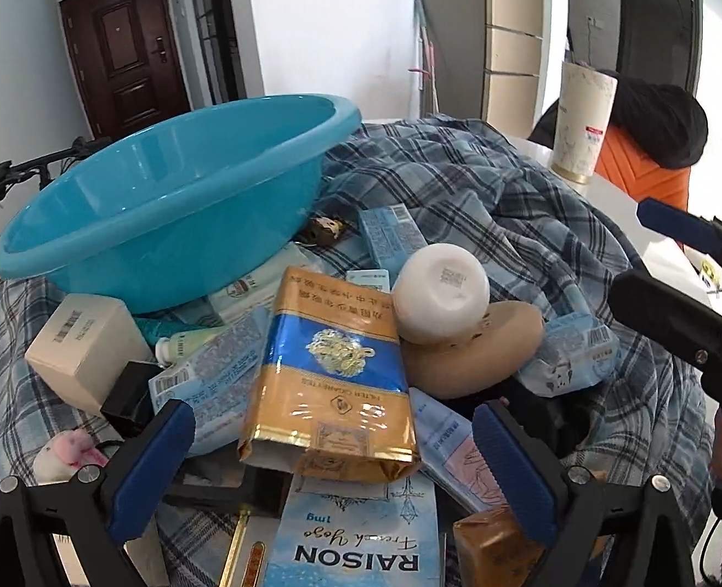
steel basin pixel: Not found
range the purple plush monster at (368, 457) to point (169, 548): No purple plush monster in this image
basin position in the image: (181, 197)
